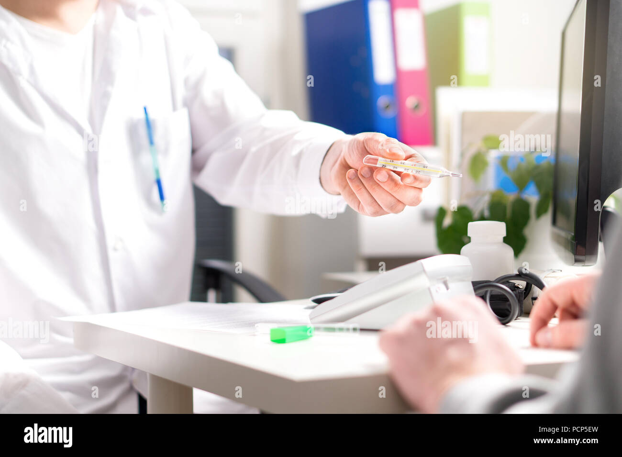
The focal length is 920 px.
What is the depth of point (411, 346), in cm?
84.9
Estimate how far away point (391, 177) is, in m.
1.24
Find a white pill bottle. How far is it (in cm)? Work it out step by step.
Location: (488, 250)
Edges: (481, 220), (494, 278)
Size in pixels = sqrt((494 - 481)^2 + (278 - 220)^2) = 59 px
Real size: about 7.7 cm
Distance from the camera = focal length * real size / size in pixels = 920 * 7.7 / 59 = 120.1 cm
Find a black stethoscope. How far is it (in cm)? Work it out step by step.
Location: (509, 293)
Edges: (485, 301), (541, 278)
Size in pixels = sqrt((541 - 485)^2 + (301 - 278)^2) = 61 px
Real size: about 7.1 cm
Distance from the camera = focal length * real size / size in pixels = 920 * 7.1 / 61 = 107.1 cm
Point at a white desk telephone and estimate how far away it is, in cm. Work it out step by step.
Location: (397, 292)
Edges: (311, 321), (471, 268)
Size in pixels = sqrt((471 - 311)^2 + (321 - 268)^2) = 169 px
Real size: about 18.6 cm
Distance from the camera = focal length * real size / size in pixels = 920 * 18.6 / 169 = 101.3 cm
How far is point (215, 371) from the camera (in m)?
0.93
